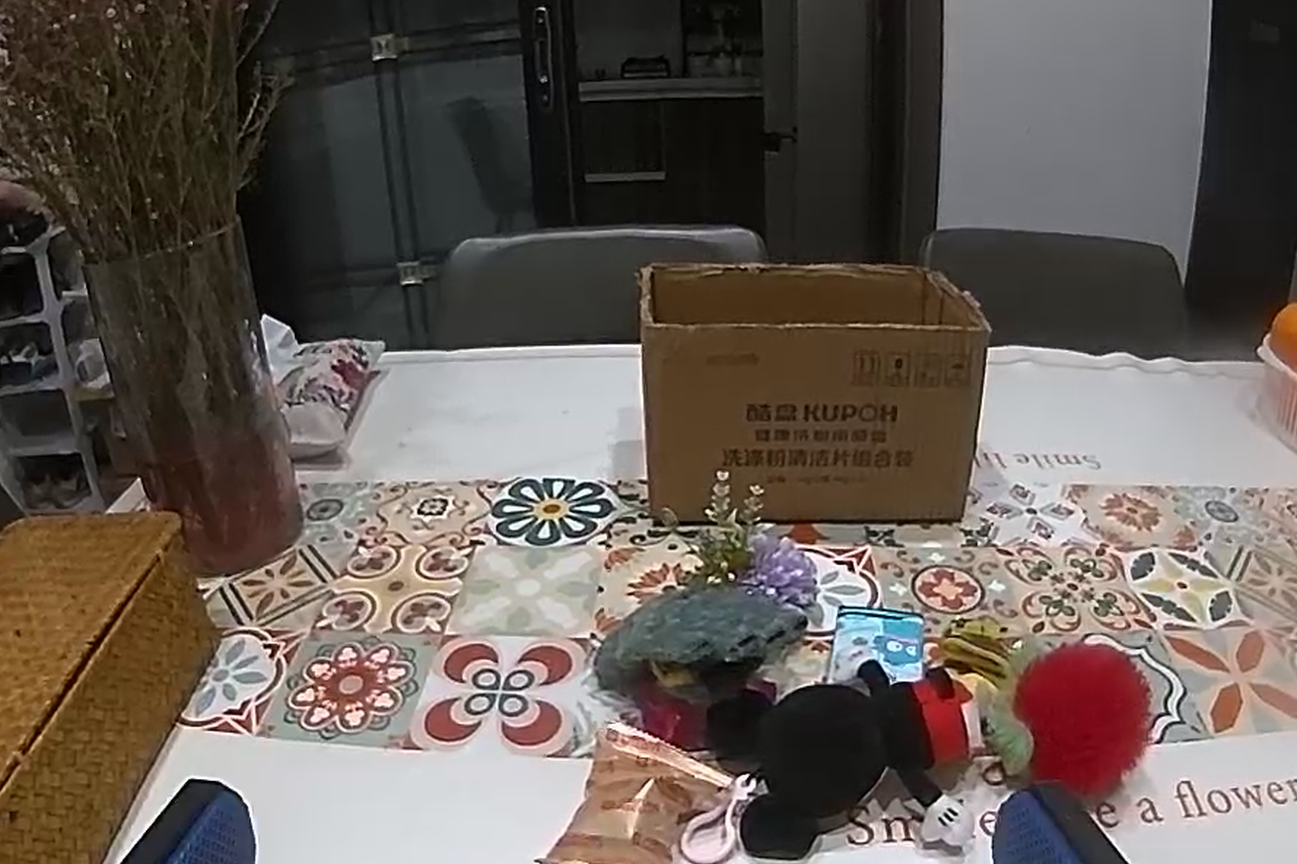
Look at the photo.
Input: Which side should I shove the fluffy red pompom from, left or right, so it slides out of the frame across the closer side edge?
Output: left
Input: To find the fluffy red pompom in a copy of this photo rotated 180 degrees, should you look on the right or left?
Output: left
